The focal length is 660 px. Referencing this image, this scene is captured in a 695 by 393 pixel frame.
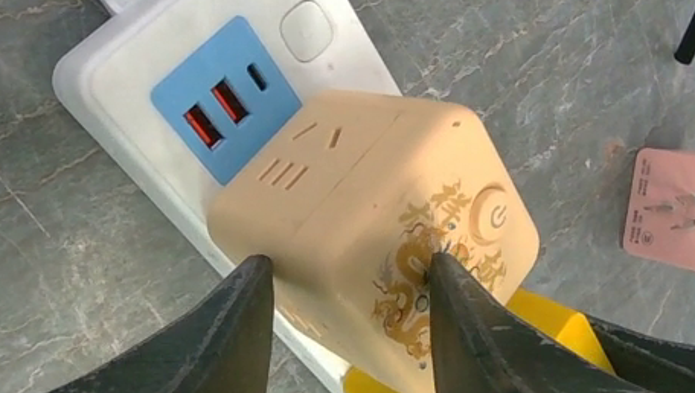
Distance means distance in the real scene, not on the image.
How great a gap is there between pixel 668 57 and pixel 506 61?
140mm

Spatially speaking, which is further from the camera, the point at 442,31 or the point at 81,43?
the point at 442,31

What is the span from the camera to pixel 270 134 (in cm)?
18.4

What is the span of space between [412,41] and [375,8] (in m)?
0.02

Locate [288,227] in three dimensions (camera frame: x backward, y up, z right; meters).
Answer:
(-0.142, -0.007, -0.013)

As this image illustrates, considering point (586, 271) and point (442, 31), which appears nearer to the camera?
point (442, 31)

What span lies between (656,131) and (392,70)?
20.4cm

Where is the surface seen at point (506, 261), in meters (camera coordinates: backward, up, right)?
(-0.164, -0.016, 0.040)

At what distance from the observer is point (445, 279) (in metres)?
0.13

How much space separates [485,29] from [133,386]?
22.9cm

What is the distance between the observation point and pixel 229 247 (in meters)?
0.17

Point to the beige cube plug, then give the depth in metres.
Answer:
(372, 204), 0.136 metres

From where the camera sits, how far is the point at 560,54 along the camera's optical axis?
12.03 inches

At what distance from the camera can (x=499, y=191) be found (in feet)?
0.51

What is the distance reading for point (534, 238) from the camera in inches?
6.66

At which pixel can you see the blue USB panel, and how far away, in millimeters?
(220, 102), 174 millimeters

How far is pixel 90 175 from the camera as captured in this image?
18.7cm

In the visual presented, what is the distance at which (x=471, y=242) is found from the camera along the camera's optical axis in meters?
0.15

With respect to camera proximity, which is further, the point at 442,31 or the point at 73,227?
the point at 442,31
